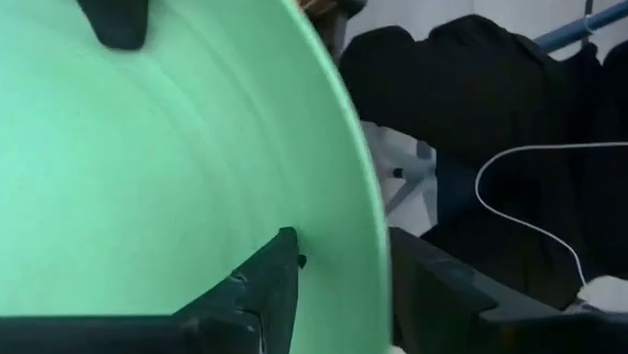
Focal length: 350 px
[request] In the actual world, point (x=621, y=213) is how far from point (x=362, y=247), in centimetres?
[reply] Roughly 66.9 centimetres in a straight line.
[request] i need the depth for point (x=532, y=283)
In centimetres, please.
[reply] Maybe 59.3 centimetres.
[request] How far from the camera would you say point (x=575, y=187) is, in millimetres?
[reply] 600 millimetres or so.
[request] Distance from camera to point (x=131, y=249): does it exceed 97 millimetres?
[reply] yep
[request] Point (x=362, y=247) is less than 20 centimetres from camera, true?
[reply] yep
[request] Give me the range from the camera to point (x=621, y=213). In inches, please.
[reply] About 21.9 inches.
